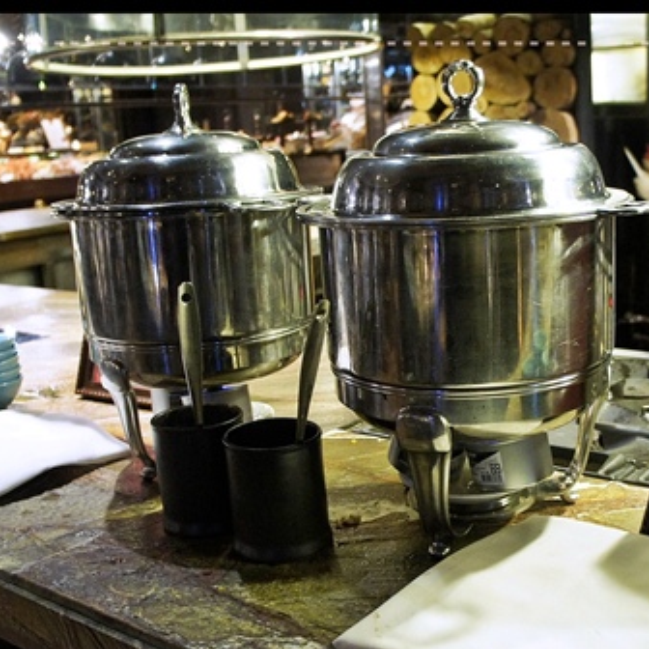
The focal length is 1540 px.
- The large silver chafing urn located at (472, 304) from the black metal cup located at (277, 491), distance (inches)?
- 10 inches
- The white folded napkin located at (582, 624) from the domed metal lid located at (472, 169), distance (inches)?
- 17 inches
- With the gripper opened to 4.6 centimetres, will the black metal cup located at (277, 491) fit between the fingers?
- No
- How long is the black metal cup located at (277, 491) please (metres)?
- 0.14 metres
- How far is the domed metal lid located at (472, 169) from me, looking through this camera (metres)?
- 1.39 metres
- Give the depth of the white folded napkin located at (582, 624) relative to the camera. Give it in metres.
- 1.29 metres
